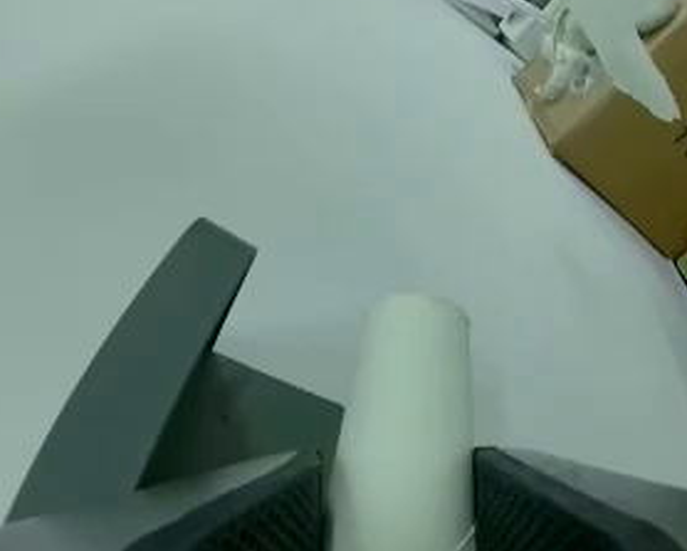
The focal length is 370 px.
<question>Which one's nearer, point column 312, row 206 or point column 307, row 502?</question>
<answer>point column 307, row 502</answer>
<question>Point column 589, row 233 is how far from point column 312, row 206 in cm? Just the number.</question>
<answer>57.1</answer>
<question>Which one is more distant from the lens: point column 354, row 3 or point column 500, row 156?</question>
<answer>point column 354, row 3</answer>
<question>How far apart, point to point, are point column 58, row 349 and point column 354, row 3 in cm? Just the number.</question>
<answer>87.5</answer>
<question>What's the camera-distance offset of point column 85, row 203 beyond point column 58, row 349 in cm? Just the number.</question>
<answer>4.2</answer>
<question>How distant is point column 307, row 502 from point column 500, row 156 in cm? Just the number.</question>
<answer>61.3</answer>
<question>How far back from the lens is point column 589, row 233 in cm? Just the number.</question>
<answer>59.4</answer>
